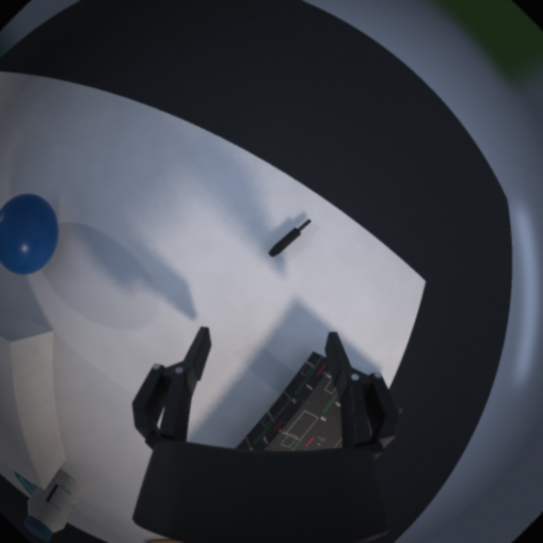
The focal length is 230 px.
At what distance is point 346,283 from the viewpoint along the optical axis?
218mm

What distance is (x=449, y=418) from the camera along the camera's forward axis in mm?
1537

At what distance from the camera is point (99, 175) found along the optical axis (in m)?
0.155

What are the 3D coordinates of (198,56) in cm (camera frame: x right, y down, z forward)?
(-54.4, -159.6, 106.7)

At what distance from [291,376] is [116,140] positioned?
28.9cm

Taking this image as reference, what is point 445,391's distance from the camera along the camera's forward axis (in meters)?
1.496

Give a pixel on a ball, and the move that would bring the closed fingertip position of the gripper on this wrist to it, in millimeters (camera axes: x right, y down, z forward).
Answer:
[30,234], offset (-168, -76, -68)

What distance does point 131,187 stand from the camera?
0.540 feet

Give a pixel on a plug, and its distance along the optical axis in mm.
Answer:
(287,239), 194 mm

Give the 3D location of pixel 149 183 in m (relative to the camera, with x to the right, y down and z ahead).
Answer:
(-0.108, -0.078, 0.170)

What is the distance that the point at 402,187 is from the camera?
1.456 meters

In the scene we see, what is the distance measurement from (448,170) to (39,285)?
298.4 cm

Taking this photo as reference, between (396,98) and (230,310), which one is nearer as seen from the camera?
(230,310)

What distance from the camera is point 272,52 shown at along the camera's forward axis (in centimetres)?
125.7

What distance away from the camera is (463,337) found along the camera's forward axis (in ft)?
5.314

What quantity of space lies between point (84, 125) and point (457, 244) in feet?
8.266

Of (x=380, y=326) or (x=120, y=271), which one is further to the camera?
(x=380, y=326)

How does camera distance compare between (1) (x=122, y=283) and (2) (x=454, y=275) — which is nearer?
(1) (x=122, y=283)

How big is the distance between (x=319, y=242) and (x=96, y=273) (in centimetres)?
20.6
